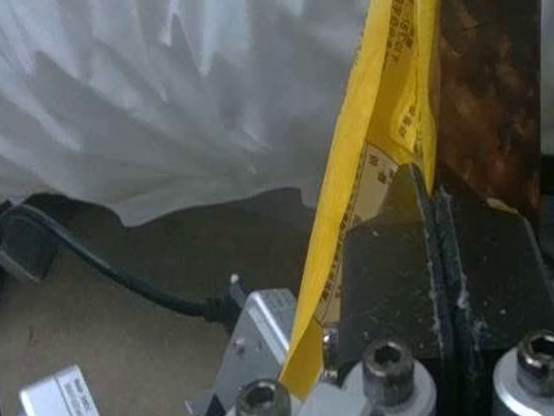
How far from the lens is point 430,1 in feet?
0.428

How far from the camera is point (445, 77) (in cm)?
14.0

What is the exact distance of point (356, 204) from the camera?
0.153 m

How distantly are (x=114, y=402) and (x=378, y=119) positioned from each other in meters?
0.796

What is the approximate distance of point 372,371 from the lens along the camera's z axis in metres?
0.093

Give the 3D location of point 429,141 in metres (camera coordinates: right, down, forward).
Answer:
(0.035, -0.011, 0.139)

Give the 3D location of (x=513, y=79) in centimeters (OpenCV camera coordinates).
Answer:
(5.6, -2.3, 14.3)

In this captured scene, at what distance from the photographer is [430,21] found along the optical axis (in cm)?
13.1

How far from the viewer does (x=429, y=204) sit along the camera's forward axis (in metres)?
0.133

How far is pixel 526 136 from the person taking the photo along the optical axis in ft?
0.470

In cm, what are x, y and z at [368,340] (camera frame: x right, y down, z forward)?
(1.6, 1.7, 10.6)

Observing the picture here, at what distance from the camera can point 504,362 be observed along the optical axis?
0.315 feet

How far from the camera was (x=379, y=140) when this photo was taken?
150mm
